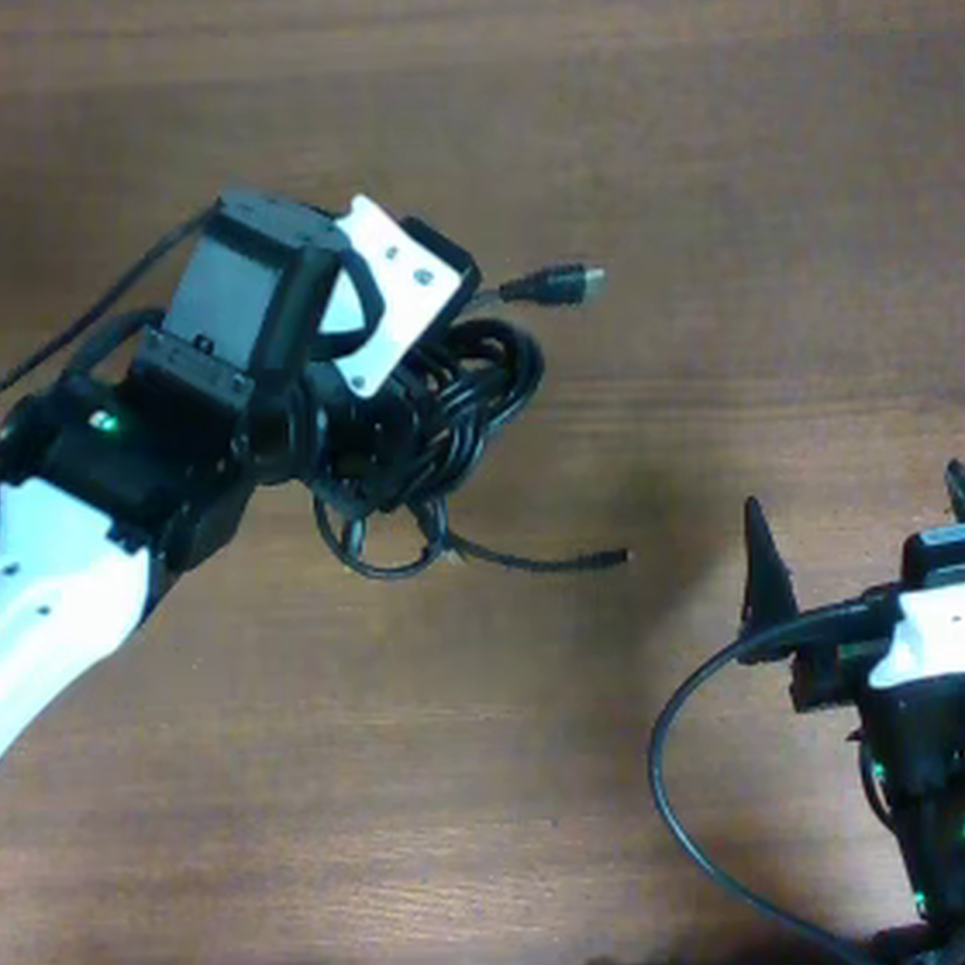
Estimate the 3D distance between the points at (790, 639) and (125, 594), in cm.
33.4
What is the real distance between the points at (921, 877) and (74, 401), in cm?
41.4
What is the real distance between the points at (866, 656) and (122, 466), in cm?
35.5
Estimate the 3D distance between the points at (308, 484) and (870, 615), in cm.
25.9
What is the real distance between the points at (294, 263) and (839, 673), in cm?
31.4
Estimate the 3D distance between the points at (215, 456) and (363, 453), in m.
0.157
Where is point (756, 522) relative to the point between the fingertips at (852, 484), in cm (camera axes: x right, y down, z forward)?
-5.1, 1.8, -1.5
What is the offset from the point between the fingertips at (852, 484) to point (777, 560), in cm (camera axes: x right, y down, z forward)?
-4.7, 3.4, -3.5
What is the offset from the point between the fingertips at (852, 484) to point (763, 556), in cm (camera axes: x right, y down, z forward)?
-5.2, 3.3, -3.2
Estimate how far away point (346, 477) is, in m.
0.713
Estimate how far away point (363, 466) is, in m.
0.708
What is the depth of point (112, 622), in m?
0.534
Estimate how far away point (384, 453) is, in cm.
70.1
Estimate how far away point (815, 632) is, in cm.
70.3
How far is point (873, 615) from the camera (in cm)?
70.3
